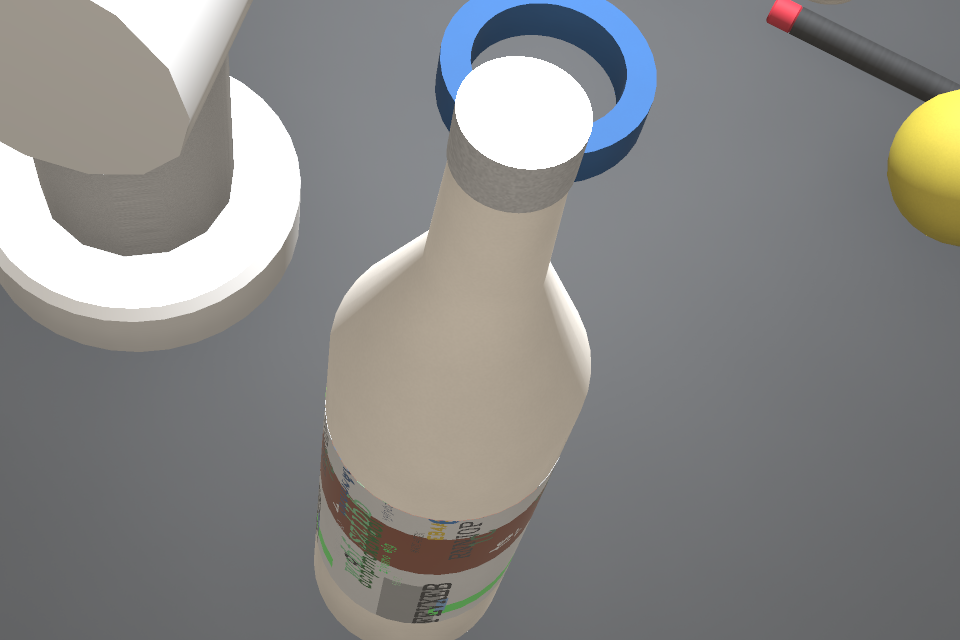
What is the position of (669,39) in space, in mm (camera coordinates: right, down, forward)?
(98, -144, 706)

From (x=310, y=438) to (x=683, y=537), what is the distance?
16.2cm

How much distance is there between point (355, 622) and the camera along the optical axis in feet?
1.724

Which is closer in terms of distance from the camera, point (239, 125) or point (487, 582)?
point (487, 582)

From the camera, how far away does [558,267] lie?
632 millimetres

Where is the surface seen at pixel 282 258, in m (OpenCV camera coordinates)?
(-0.085, -0.027, 0.593)

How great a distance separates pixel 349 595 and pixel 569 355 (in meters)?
0.173

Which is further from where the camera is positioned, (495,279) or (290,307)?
(290,307)

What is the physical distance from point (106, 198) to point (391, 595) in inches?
7.45

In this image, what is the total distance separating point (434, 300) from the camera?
1.133 ft

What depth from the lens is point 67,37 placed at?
41.7 centimetres

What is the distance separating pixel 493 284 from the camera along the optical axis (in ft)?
1.081

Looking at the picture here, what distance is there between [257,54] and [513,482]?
348 millimetres

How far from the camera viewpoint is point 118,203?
1.744 ft

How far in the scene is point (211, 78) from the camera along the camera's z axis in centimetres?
45.4

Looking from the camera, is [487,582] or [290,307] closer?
[487,582]

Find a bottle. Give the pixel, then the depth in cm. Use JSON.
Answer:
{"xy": [456, 371], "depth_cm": 35.4}

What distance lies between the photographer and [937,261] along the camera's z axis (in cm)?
66.2
